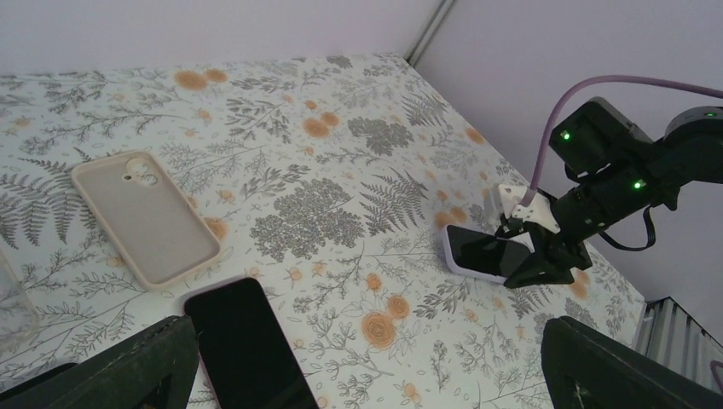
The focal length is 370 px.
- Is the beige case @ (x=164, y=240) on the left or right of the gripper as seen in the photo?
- Left
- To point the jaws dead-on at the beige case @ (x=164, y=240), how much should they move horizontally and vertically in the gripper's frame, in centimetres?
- 19.3 centimetres left, 10.7 centimetres down
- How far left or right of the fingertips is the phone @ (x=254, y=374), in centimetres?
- 9.5 centimetres left
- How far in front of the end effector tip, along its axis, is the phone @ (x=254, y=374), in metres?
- 0.145 metres
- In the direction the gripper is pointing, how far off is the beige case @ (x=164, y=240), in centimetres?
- 22.6 centimetres
